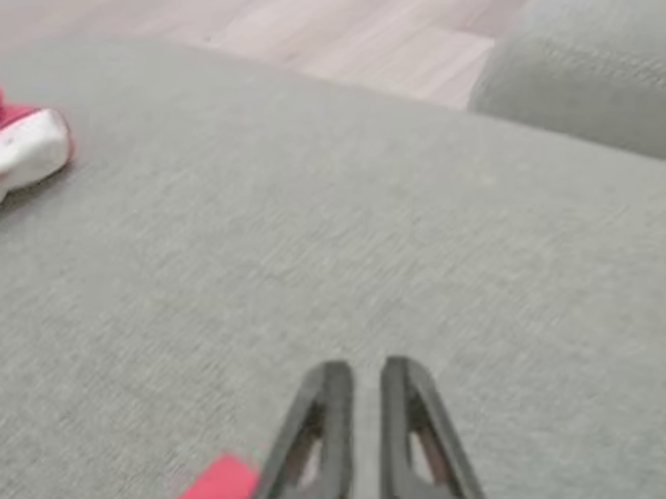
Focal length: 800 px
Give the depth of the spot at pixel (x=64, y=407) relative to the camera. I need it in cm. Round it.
Around 25cm.

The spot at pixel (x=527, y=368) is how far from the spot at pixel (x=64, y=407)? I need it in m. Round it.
Straight line: 0.14m.

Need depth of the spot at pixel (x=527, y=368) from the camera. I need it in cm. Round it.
Maybe 24cm.

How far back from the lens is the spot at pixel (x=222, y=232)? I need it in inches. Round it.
I'd estimate 12in.

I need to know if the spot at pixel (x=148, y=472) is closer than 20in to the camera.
Yes.

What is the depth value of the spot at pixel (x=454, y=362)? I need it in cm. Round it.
Roughly 25cm.

